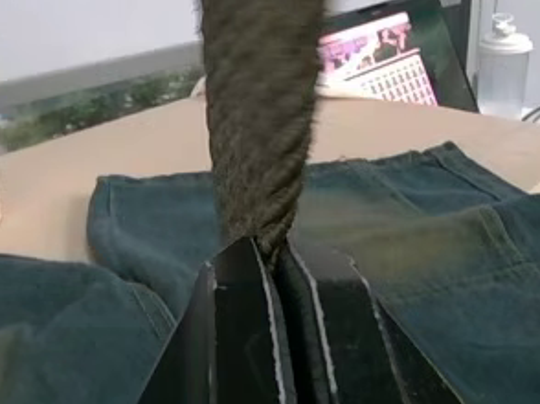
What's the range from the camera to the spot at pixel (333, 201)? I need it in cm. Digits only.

48.4

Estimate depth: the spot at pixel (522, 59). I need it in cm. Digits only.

111.7

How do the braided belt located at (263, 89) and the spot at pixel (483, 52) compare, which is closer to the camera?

braided belt located at (263, 89)

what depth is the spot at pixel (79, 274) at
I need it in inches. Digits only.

13.8

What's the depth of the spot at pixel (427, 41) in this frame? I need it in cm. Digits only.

108.1

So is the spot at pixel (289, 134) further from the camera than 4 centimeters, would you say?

Yes

